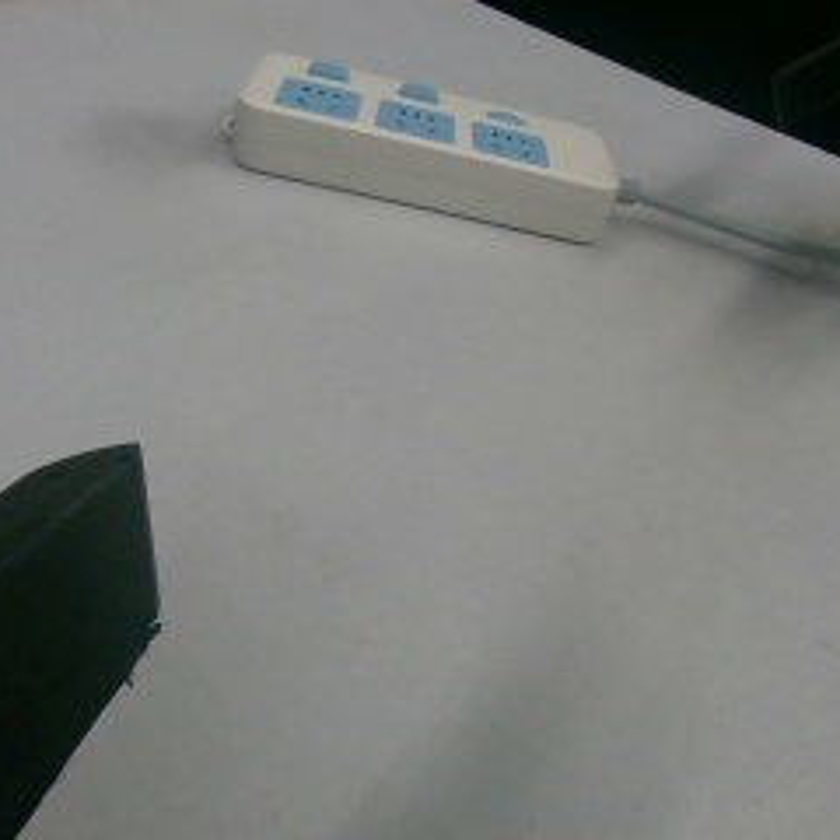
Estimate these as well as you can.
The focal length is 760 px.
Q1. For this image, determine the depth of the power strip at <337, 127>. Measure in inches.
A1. ~12.0 in.

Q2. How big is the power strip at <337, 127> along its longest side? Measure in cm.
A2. ~16.2 cm.

